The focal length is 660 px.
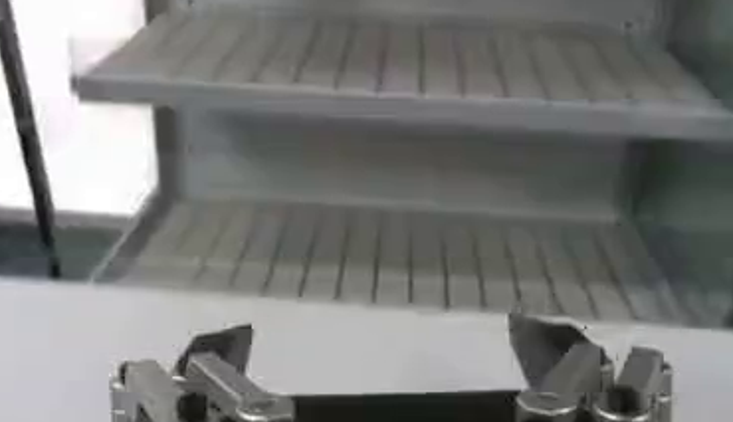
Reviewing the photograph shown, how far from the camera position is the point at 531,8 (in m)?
1.170

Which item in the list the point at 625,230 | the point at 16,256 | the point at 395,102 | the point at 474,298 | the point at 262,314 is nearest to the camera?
the point at 262,314

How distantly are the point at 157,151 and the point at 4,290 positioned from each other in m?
0.986

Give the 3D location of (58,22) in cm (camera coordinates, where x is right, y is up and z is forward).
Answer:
(-70.9, 43.2, 149.6)

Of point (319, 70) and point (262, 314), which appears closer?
point (262, 314)

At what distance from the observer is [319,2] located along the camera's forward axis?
47.22 inches

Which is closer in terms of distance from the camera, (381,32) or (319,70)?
(319,70)

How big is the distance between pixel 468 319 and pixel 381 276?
2.533 ft

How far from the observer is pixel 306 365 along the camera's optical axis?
1.094 ft

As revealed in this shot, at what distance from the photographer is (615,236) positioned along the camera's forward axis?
124.8 centimetres

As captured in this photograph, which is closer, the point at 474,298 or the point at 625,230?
the point at 474,298

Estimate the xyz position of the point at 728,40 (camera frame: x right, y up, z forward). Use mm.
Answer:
(529, 249, 946)

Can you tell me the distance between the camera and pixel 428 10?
1190 mm

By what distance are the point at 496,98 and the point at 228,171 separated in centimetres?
66.2

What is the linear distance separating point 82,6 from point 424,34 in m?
0.846

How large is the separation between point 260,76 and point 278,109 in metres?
0.066

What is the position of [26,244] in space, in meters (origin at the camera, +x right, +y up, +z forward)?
(-0.929, -0.091, 1.791)

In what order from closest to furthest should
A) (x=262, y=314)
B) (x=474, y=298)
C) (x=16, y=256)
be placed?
(x=262, y=314)
(x=474, y=298)
(x=16, y=256)

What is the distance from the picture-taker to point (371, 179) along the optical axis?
4.322ft

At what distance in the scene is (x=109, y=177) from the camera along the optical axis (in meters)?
1.669

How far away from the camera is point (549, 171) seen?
49.95 inches

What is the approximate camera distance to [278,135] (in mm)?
1293

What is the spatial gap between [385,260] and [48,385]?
0.887m
